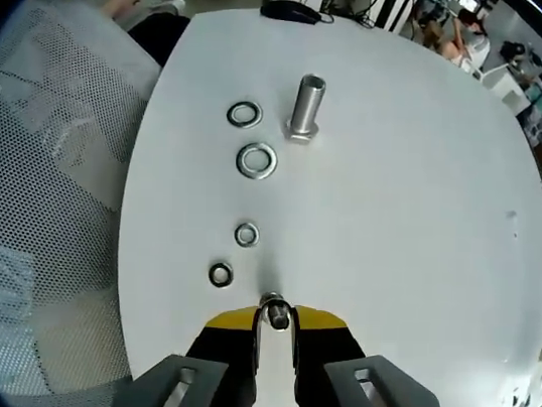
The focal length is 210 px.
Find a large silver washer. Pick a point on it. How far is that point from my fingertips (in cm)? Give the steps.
Where the fingertips would meet: at (284, 300), depth ≈ 12.8 cm
Large silver washer: at (256, 160), depth ≈ 18.5 cm
Ahead = object depth - fingertip depth = 18.5 - 12.8 = 5.7 cm
Right of the fingertips ≈ -2.1 cm
Down from the fingertips ≈ -10.2 cm
Straight-line distance = sqrt(ahead^2 + right^2 + down^2) = sqrt(5.7^2 + (-2.1)^2 + (-10.2)^2) = 11.9 cm
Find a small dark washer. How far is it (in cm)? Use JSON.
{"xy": [221, 273], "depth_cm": 16.0}
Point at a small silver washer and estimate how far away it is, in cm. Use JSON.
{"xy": [247, 235], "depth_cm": 16.8}
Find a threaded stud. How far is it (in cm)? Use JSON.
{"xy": [306, 107], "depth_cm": 15.0}
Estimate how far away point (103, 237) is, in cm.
17.9
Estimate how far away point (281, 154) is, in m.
0.188
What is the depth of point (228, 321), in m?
0.086
